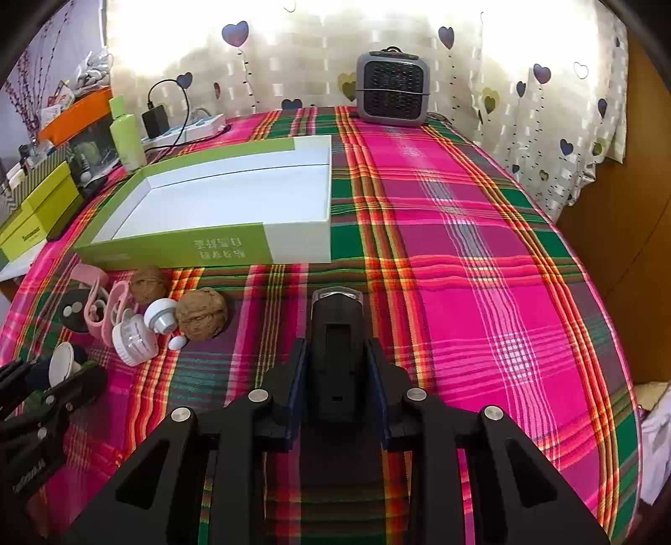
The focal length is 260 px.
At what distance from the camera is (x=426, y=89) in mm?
301

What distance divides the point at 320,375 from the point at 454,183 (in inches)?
9.26

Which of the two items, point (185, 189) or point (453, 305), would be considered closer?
point (453, 305)

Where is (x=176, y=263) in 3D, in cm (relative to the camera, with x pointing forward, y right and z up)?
(16.4, -11.5, 1.3)

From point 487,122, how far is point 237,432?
71.3cm

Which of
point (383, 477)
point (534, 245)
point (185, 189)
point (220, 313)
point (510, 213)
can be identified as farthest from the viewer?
point (185, 189)

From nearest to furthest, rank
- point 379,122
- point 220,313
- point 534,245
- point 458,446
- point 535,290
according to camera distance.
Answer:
point 458,446 < point 220,313 < point 535,290 < point 534,245 < point 379,122

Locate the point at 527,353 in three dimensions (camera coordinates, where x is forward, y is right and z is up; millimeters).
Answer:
(118, 116, -43)

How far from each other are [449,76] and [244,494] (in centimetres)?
71.8

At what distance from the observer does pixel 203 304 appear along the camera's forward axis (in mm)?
121

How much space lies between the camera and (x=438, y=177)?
0.243 meters

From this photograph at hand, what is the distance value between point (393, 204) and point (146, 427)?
0.238 meters

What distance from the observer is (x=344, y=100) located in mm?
485

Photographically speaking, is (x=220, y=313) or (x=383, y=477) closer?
(x=383, y=477)

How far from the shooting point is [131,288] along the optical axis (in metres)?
0.135

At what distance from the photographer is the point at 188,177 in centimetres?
25.3

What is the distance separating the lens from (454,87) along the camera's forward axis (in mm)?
434

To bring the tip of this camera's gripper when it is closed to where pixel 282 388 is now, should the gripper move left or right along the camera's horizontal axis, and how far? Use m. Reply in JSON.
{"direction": "left", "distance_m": 0.019}

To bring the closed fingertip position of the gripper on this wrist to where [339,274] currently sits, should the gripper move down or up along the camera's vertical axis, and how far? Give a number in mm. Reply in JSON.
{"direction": "up", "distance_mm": 40}

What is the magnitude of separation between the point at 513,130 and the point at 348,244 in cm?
64.7

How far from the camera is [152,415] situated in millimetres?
102

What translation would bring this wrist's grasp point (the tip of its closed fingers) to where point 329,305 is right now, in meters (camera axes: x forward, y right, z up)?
(-0.006, -0.003, 0.025)

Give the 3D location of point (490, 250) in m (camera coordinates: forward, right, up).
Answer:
(0.171, 0.121, 0.024)

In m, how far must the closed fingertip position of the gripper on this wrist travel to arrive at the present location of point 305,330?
0.021

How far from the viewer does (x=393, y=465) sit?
91mm

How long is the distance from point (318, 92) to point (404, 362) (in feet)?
1.907

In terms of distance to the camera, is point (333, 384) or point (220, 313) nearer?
point (333, 384)
